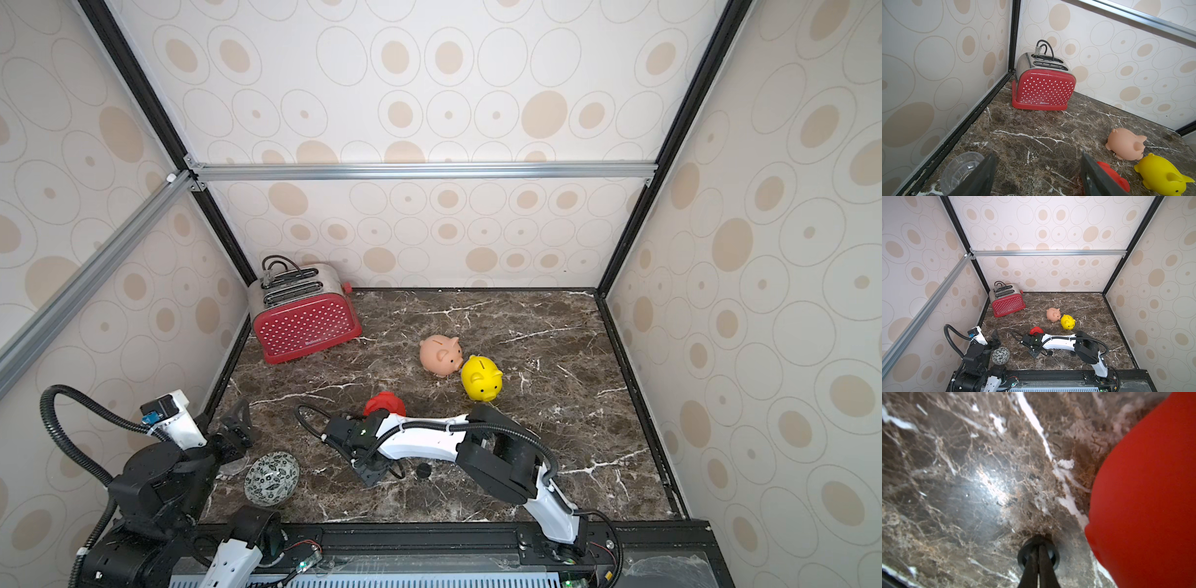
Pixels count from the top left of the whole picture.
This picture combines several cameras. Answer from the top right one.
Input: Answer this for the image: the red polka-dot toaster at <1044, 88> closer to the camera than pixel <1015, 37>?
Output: yes
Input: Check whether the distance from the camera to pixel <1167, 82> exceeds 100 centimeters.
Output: no
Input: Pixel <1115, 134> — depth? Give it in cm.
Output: 45.0 centimeters
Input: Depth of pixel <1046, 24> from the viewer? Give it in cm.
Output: 58.0 centimeters
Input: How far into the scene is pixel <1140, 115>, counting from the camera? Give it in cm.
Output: 75.1 centimeters
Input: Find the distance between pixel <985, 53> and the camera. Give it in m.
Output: 0.460 meters
